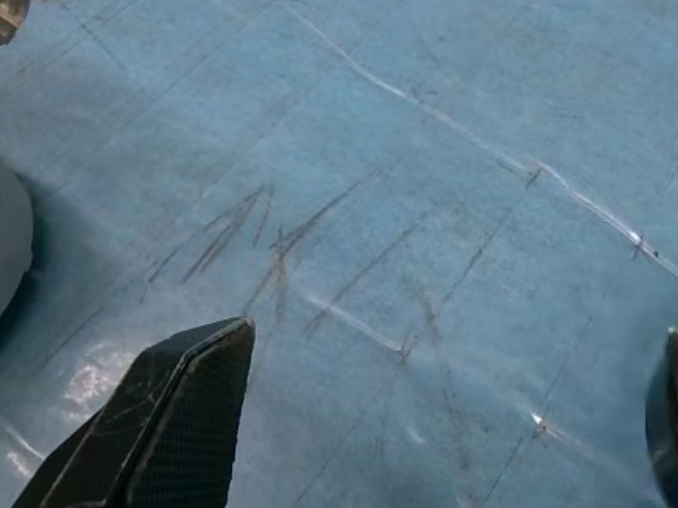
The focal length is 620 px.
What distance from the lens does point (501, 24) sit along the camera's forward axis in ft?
0.715

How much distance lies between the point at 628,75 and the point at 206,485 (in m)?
0.191

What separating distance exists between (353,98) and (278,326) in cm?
8.4

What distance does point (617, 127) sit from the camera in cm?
19.0

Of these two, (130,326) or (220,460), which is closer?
(220,460)

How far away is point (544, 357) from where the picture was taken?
152mm

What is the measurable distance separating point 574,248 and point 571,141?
4.0 cm

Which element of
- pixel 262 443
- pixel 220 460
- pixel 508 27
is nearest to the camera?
pixel 220 460

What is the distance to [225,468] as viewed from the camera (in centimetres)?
8.9

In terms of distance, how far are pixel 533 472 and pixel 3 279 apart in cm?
13.6

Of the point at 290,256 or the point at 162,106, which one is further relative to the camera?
the point at 162,106

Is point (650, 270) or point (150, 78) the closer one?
point (650, 270)

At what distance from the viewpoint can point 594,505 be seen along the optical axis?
13.2 cm

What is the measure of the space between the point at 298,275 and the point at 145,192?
55 millimetres

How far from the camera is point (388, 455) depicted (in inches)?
5.57

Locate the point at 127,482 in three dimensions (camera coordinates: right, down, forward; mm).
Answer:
(-21, 23, 62)

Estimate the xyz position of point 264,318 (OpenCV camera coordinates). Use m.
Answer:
(-0.019, 0.017, 0.163)

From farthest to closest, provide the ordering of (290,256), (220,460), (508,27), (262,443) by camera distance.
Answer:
(508,27), (290,256), (262,443), (220,460)

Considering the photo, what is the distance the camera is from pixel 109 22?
0.226m

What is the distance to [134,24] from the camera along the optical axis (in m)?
0.226

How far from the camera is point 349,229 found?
0.578 ft

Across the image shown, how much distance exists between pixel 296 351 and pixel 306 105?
86mm

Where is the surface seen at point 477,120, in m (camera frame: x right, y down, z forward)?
(0.044, -0.043, 0.194)
